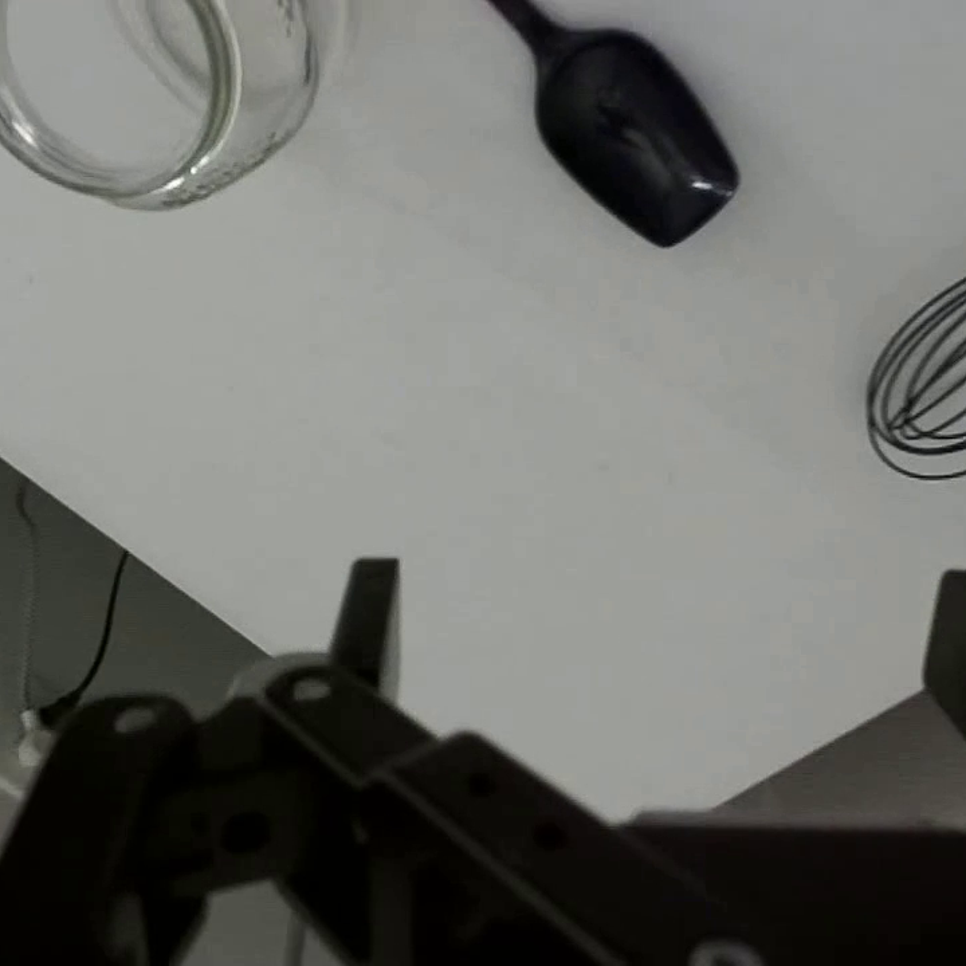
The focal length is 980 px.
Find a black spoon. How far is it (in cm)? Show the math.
Location: (625, 125)
Edge pixels: (550, 150), (663, 56)
Size in pixels = √((663 − 550)² + (150 − 56)²) = 147 px
Physical size ≈ 5.2 cm
Distance = focal length × physical size ÷ size in pixels = 980 × 5.2 ÷ 147 = 34.7 cm
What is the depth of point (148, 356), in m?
0.45
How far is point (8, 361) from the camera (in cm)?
45.6
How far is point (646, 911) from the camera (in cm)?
7.4
